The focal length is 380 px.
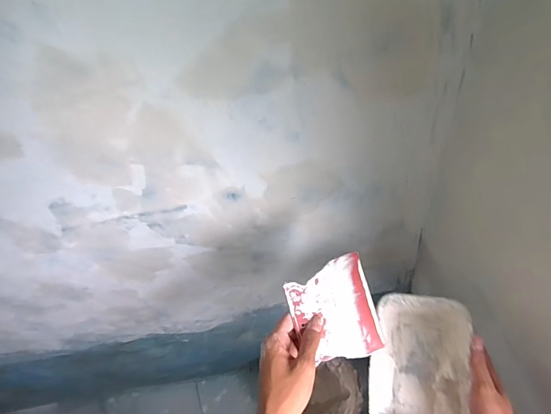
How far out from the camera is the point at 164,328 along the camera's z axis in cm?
92.0

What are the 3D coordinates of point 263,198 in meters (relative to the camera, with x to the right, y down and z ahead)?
(-0.017, -0.013, 0.540)

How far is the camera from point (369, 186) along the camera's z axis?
0.547 m

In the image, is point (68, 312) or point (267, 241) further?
point (68, 312)

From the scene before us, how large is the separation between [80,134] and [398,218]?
48.7 centimetres

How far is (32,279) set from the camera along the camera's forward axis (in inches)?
25.63

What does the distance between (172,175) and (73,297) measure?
0.415 meters

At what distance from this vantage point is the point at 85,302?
75.7 cm

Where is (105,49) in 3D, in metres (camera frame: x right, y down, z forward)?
(-0.149, -0.138, 0.330)

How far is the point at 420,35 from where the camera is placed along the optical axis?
356 mm

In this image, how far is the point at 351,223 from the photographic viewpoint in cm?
63.2

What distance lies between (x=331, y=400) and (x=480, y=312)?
2.755ft

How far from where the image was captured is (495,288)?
1.756 feet

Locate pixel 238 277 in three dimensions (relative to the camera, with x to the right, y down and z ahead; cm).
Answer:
(-7.6, 14.2, 76.2)

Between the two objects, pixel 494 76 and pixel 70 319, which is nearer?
pixel 494 76

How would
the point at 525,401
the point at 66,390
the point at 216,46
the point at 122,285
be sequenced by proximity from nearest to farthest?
the point at 216,46 → the point at 525,401 → the point at 122,285 → the point at 66,390

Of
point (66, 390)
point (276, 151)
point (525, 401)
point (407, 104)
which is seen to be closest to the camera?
point (407, 104)

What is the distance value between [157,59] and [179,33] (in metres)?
0.034

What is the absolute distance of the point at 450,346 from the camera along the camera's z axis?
0.514 meters

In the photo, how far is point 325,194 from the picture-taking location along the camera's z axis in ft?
1.828

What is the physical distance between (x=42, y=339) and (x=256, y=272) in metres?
0.578

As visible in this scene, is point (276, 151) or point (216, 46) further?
point (276, 151)

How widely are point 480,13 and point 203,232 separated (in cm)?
44.6
